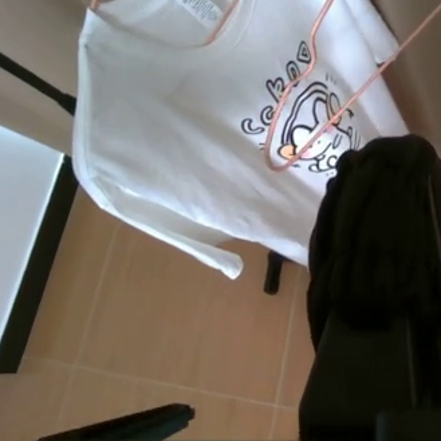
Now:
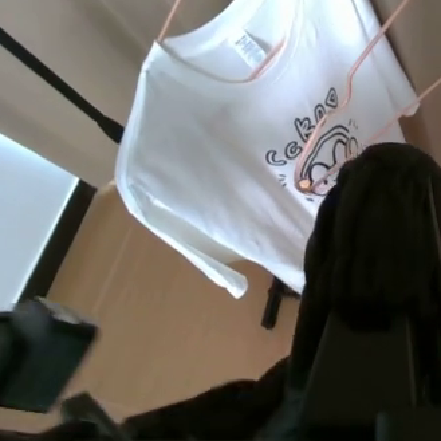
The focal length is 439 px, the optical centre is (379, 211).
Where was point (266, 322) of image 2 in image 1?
[268, 288]
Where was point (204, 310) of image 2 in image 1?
[206, 280]
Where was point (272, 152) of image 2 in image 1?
[247, 120]
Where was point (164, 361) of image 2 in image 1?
[172, 332]
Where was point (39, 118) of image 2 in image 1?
[9, 97]
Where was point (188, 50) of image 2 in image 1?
[130, 15]
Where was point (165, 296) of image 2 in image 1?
[166, 269]
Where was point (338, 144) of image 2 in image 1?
[317, 102]
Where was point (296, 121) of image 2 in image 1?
[268, 83]
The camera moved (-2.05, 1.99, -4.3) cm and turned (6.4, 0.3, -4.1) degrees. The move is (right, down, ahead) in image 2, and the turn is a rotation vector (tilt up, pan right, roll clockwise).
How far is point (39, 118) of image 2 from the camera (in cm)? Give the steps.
Match in image 1: (9, 97)
Lens distortion: too large to triangulate
Depth ≈ 139.8 cm
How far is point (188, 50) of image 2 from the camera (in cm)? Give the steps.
Match in image 1: (130, 15)
Lens distortion: too large to triangulate
Depth ≈ 50.4 cm
